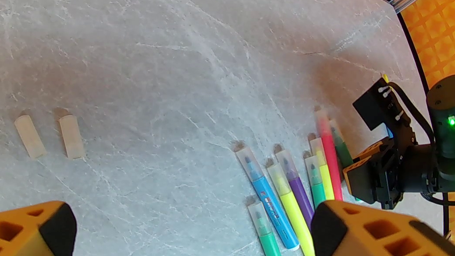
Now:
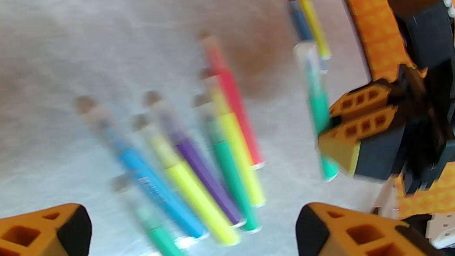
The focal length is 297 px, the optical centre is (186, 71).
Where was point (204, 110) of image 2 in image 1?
[310, 160]
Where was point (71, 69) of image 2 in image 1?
[229, 122]
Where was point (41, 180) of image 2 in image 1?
[200, 190]
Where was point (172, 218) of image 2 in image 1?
[279, 230]
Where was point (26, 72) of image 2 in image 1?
[200, 118]
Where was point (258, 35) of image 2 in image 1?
[350, 111]
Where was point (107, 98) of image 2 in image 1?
[250, 144]
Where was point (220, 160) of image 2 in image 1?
[315, 197]
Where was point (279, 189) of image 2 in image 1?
hidden
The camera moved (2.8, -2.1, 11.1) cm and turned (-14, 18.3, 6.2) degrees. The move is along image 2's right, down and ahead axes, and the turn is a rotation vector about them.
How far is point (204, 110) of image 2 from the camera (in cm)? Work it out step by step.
Match in image 1: (310, 160)
Lens distortion: too large to triangulate
Depth ≈ 25.7 cm
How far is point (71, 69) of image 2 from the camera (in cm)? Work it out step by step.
Match in image 1: (229, 122)
Lens distortion: too large to triangulate
Depth ≈ 19.4 cm
